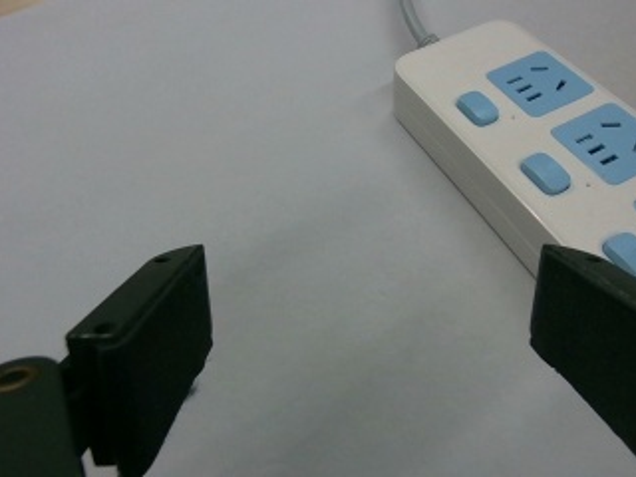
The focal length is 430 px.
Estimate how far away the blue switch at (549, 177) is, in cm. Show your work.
Actual span ≈ 1.9 cm
Endpoints: (529, 157), (564, 192)
Span in pixels = sqrt((564 - 529)^2 + (192 - 157)^2) = 49 px
Depth = focal length * actual span / span in pixels = 430 * 1.9 / 49 = 16.7 cm
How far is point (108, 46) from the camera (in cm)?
28.1
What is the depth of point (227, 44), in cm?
27.2
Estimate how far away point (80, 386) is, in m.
0.064
